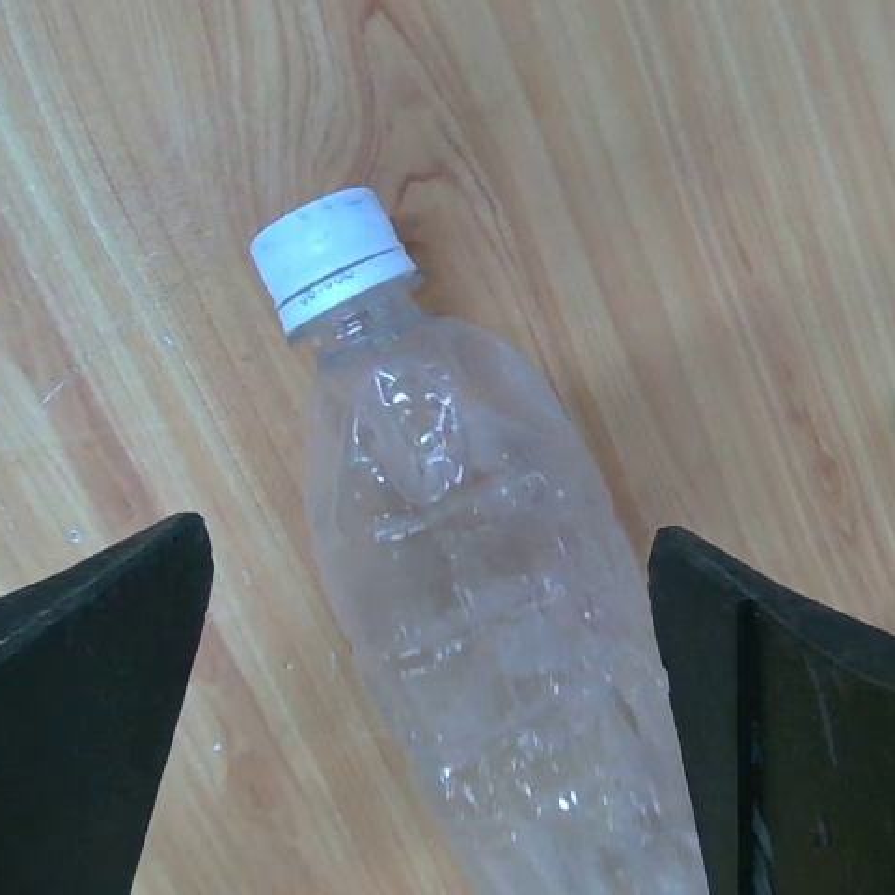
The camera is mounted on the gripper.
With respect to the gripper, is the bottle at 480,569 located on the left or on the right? For the bottle at 480,569, it's right.
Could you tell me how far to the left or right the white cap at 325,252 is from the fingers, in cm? It's 2.1 centimeters left.
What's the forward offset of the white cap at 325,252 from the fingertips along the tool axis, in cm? About 4.9 centimeters along the axis.
